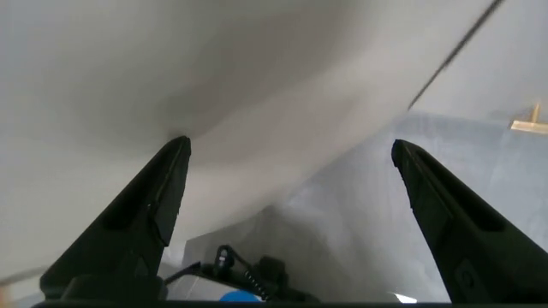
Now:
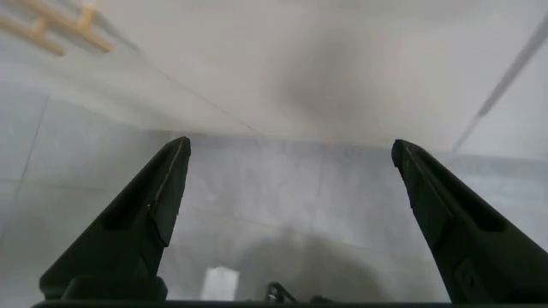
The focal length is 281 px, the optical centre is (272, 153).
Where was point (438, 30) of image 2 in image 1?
out of view
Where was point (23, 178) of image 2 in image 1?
out of view
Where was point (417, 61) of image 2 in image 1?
out of view
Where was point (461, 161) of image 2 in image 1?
[413, 120]
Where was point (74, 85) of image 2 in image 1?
out of view
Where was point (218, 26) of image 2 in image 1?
out of view
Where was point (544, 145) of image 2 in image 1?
[489, 106]
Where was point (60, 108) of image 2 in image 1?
out of view
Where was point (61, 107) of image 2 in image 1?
out of view
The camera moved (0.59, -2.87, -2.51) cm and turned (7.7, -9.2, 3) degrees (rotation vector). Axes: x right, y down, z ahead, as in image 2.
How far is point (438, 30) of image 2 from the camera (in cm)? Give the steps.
Match in image 1: out of view, so can't triangulate
Depth by eye ~ 21.8 cm
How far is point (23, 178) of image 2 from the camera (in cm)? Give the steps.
Match in image 1: out of view, so can't triangulate
Depth by eye ~ 62.5 cm
